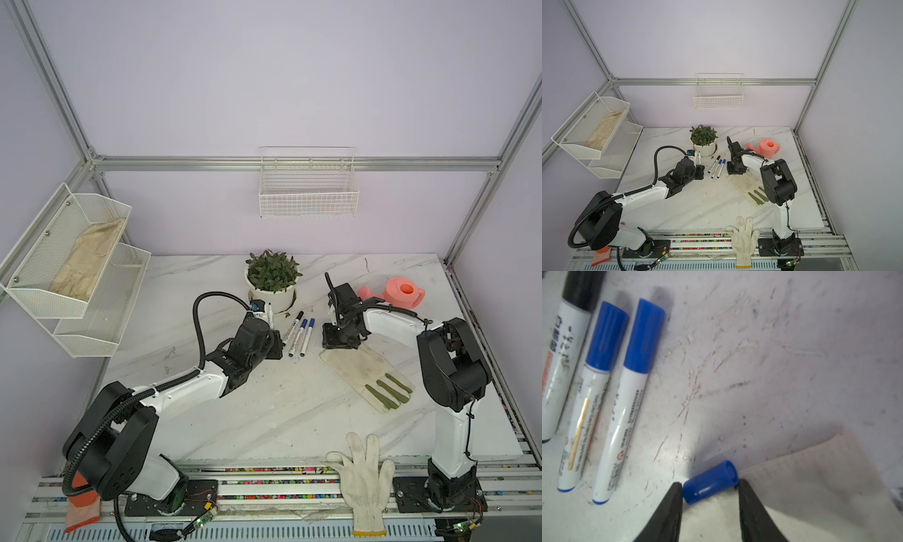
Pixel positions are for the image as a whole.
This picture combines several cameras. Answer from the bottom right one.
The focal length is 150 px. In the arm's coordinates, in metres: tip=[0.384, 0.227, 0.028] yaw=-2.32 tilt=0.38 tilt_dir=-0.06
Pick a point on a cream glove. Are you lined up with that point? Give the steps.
Cream glove: at (811, 482)
Spot straight below the gripper: (707, 489)
Error right in the image ~ 0.057 m
Error up in the image ~ 0.012 m
Image right, in the arm's axes = (cos(yaw), sin(yaw)) = (cos(-2.32), sin(-2.32)) = (-0.681, -0.732)
Image up, in the arm's axes = (-sin(yaw), cos(yaw)) = (0.732, -0.681)
Move = error right * image right + error up * image up = 0.057 * (-0.681, -0.732) + 0.012 * (0.732, -0.681) = (-0.030, -0.050) m
Target = tip + move = (0.384, 0.227) + (-0.030, -0.050) = (0.354, 0.177) m
Distance to move = sqrt((-0.030)**2 + (-0.050)**2) = 0.058 m
Lined up (within 0.02 m)? 0.058 >= 0.02, so no
